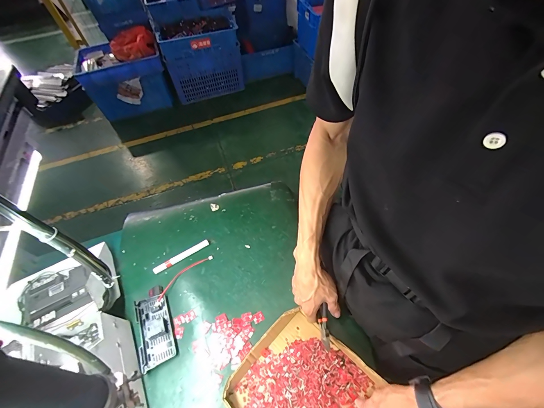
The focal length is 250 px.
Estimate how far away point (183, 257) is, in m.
0.652
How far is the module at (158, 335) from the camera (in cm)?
56.8
